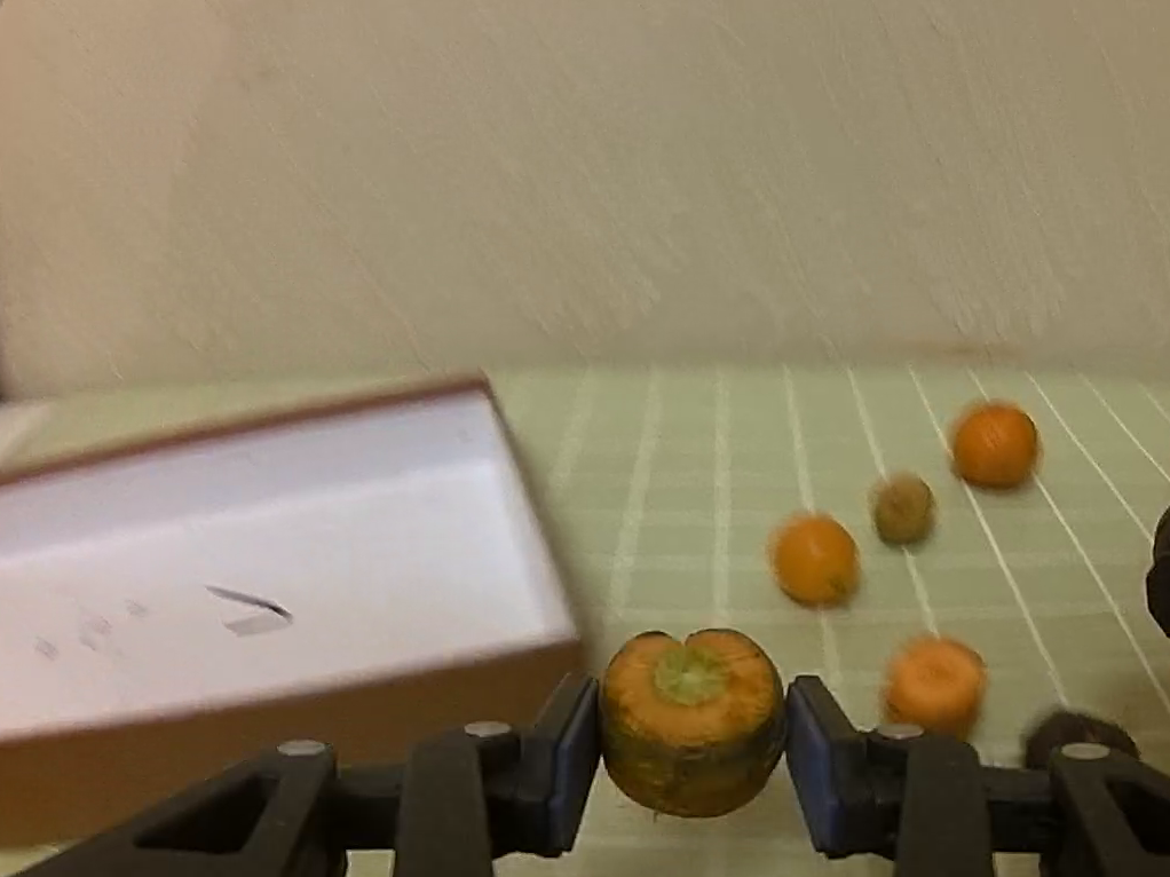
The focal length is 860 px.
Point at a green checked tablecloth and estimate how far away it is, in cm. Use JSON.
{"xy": [696, 449], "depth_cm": 42.1}
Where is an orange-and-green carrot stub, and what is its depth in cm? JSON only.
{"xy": [693, 719], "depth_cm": 13.9}
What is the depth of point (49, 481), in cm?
32.8
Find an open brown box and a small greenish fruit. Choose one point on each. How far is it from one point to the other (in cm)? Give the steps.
Open brown box: pixel (181, 585), depth ≈ 31.4 cm
Small greenish fruit: pixel (900, 507), depth ≈ 33.4 cm
Difference in the image plane ≈ 30.3 cm
Depth difference = 33.4 − 31.4 = 2.0 cm
Straight-line distance = √(difference in the image plane² + depth difference²) = √(30.3² + 2.0²) = 30.4 cm
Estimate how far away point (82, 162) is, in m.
0.467
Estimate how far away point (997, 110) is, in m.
0.463
